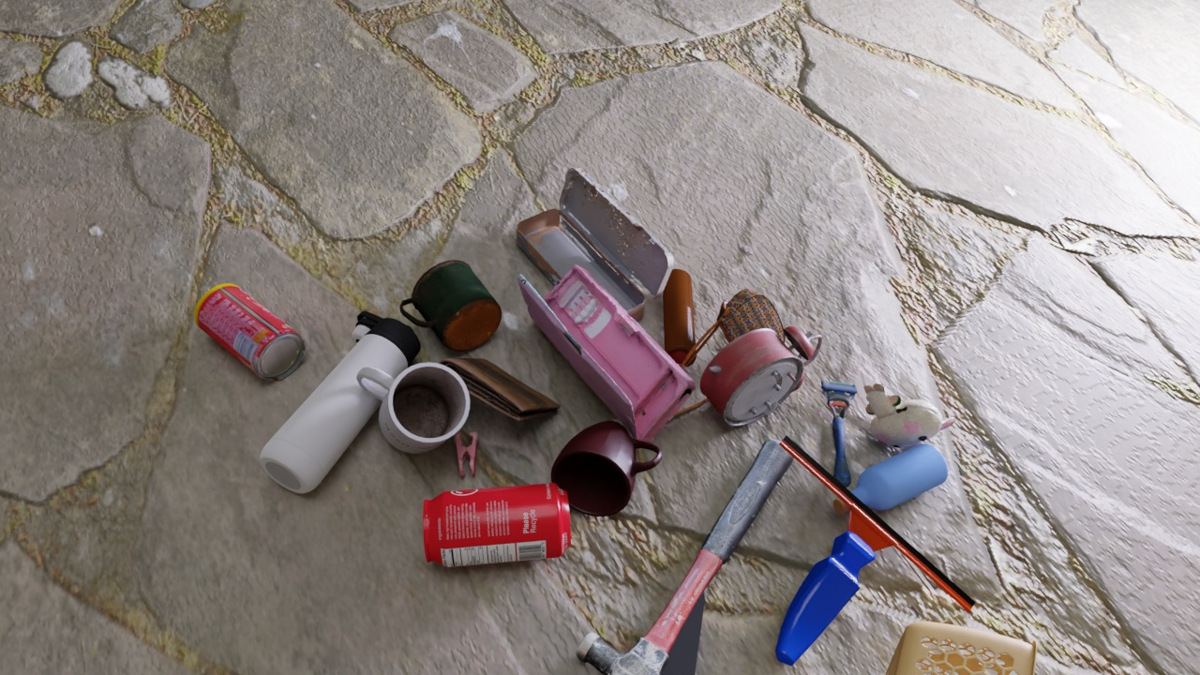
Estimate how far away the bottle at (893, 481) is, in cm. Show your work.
Edge pixels: (857, 499), (944, 457)
Physical span ≈ 10.4 cm
Span in pixels = √((944 - 857)² + (499 - 457)²) = 97 px
Focal length ≈ 860 px
Depth = focal length × physical span / span in pixels = 860 × 10.4 / 97 = 92.2 cm
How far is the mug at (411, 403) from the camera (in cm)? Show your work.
Edge pixels: (358, 382), (465, 383)
Physical span ≈ 11.4 cm
Span in pixels = √((465 - 358)² + (383 - 382)²) = 107 px
Depth = focal length × physical span / span in pixels = 860 × 11.4 / 107 = 91.6 cm
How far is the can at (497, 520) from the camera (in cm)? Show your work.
Edge pixels: (422, 531), (570, 520)
Physical span ≈ 14.9 cm
Span in pixels = √((570 - 422)² + (531 - 520)²) = 148 px
Depth = focal length × physical span / span in pixels = 860 × 14.9 / 148 = 86.6 cm
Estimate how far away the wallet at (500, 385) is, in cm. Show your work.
Edge pixels: (449, 357), (544, 415)
Physical span ≈ 12.6 cm
Span in pixels = √((544 - 449)² + (415 - 357)²) = 111 px
Depth = focal length × physical span / span in pixels = 860 × 12.6 / 111 = 97.6 cm
